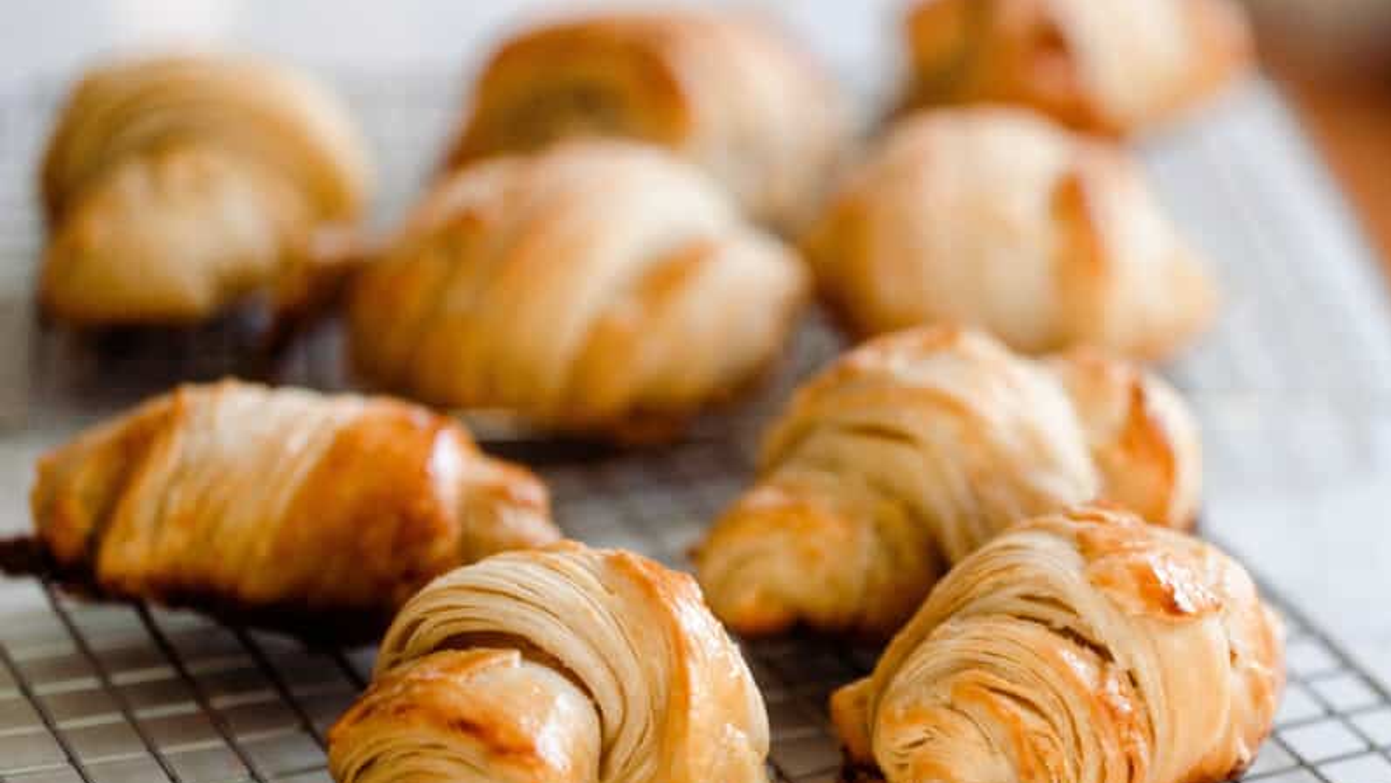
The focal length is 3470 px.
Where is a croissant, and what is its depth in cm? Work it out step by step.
Position in the image: (278, 504)
Edges: (30, 504), (546, 507)
Span in the image = √((546 − 30)² + (507 − 504)²) = 516 px
Physical span ≈ 9.8 cm
Depth = focal length × physical span / span in the image = 3470 × 9.8 / 516 = 65.9 cm
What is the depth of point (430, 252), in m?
0.765
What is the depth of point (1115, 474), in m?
0.684
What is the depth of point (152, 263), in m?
0.777
